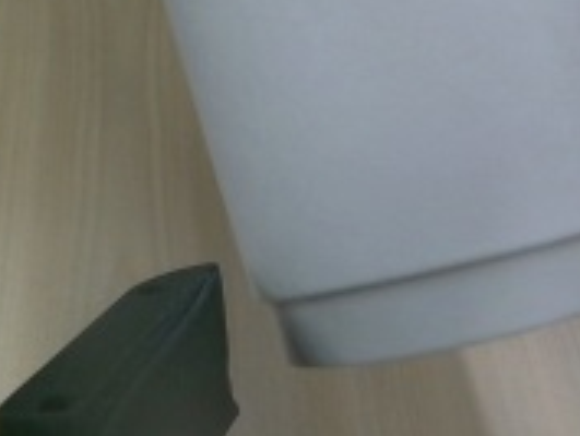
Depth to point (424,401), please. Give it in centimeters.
Roughly 20.6 centimeters.
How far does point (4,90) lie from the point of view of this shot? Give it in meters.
Its depth is about 0.320 meters.
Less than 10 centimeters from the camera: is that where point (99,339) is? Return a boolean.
True
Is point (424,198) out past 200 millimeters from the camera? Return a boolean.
False
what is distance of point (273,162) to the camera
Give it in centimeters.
About 10.5 centimeters from the camera.
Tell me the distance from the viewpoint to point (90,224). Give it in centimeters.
Close to 27.0 centimeters.
